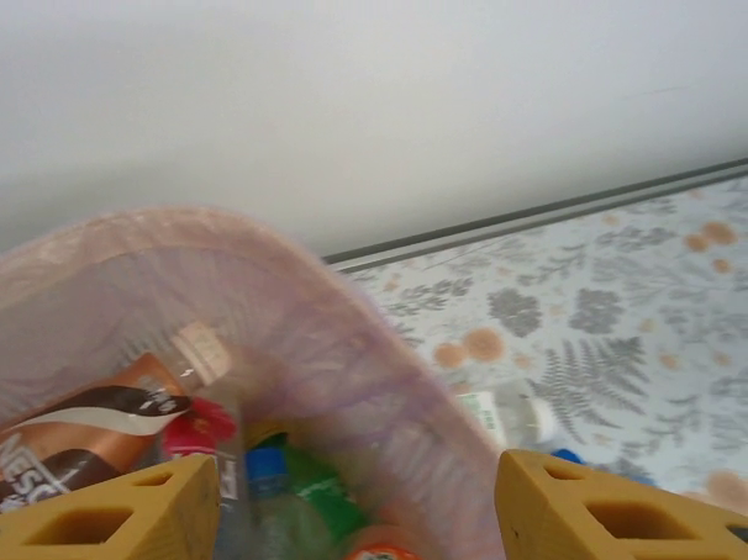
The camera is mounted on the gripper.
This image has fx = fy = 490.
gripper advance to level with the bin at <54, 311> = 12.5 cm.
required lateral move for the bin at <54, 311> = Left.
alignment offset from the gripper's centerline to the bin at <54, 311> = 13.7 cm to the left and 2.9 cm down.
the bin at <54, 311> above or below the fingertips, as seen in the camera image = Above.
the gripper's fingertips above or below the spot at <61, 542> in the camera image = Above.
